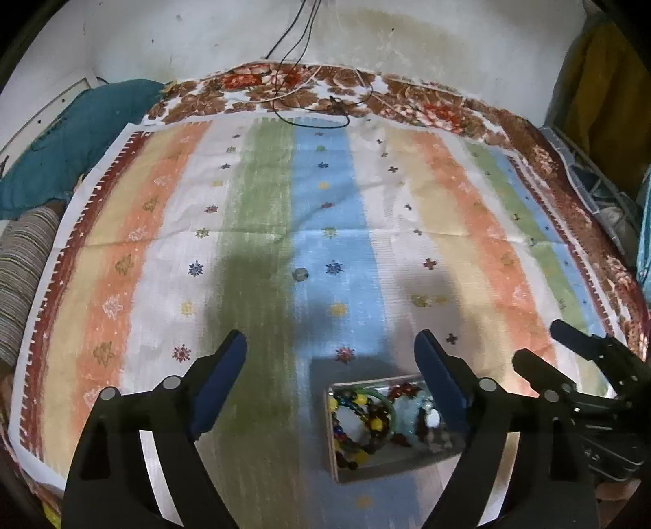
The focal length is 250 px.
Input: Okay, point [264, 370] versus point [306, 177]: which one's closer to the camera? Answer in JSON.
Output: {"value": "point [264, 370]"}
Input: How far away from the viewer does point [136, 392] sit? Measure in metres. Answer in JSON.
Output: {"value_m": 0.196}
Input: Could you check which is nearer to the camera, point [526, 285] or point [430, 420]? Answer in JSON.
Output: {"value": "point [430, 420]"}
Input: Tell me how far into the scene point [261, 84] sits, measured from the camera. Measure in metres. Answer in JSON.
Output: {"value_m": 0.630}
